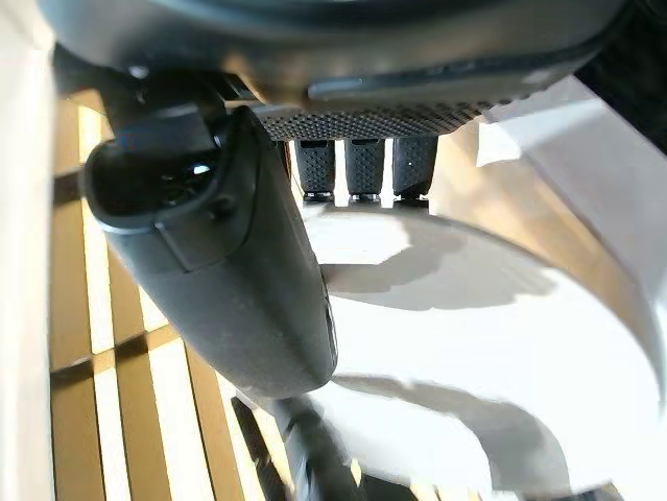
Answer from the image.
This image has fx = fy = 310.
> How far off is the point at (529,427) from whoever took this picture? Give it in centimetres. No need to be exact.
15
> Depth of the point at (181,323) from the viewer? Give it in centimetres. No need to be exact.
6
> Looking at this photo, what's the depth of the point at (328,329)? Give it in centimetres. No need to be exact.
10
